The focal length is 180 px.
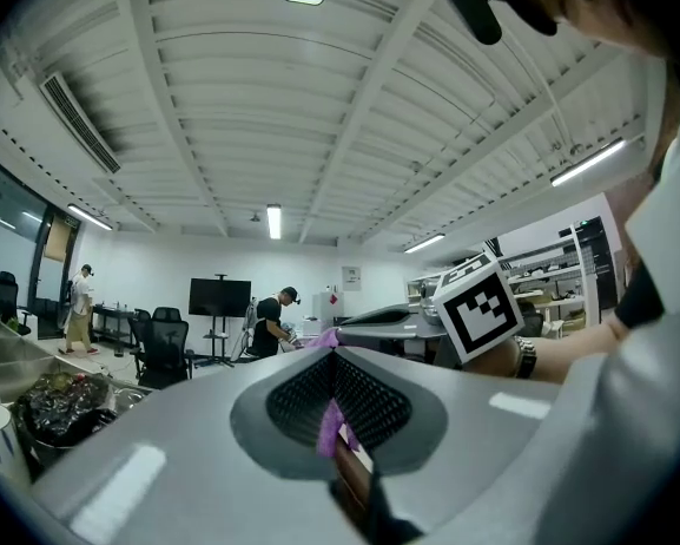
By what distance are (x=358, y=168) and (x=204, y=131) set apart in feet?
7.11

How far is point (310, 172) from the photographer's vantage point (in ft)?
7.86

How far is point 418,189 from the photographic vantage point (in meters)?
2.92

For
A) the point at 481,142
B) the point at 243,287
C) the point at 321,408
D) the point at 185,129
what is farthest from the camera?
the point at 243,287

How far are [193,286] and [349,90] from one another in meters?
4.00

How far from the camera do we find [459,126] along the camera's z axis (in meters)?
1.66

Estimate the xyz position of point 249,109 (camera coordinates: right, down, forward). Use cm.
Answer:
(-96.7, -174.5, 131.5)

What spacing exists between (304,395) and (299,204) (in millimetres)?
3347

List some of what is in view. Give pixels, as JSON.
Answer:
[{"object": "thin purple strip", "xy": [329, 427]}]

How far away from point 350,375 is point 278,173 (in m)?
2.86

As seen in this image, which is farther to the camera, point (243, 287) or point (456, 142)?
point (243, 287)

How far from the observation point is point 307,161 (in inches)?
85.96

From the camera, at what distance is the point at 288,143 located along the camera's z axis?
1.86m

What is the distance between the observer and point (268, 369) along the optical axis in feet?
0.25

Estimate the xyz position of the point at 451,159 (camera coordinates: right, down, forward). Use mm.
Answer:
(1792, -1714, 2234)

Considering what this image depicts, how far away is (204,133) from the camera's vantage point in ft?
4.75

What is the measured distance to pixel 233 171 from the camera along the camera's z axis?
6.981ft

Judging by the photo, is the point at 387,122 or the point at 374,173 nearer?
the point at 387,122
